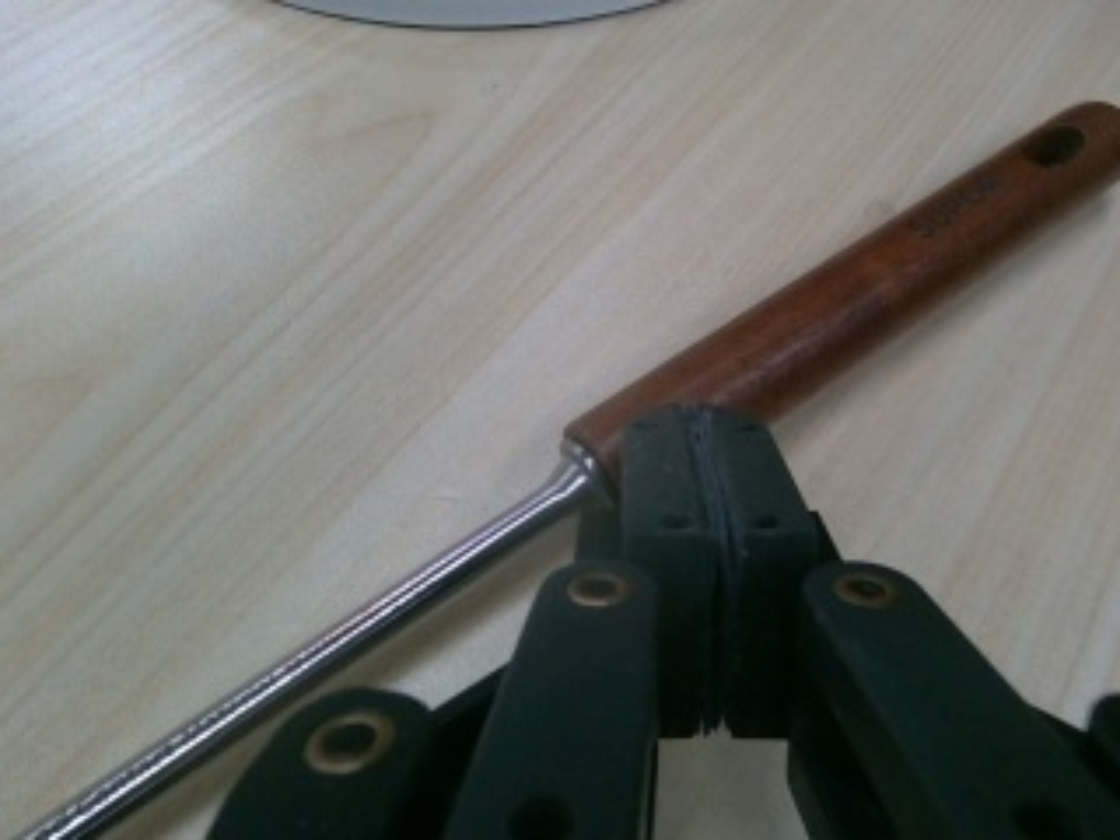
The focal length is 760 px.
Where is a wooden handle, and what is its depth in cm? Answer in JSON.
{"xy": [778, 351], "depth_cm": 10.7}
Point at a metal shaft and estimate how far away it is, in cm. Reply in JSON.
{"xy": [159, 764], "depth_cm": 10.1}
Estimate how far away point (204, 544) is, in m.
0.117
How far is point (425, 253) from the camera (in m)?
0.143
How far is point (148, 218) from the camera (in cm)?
14.4
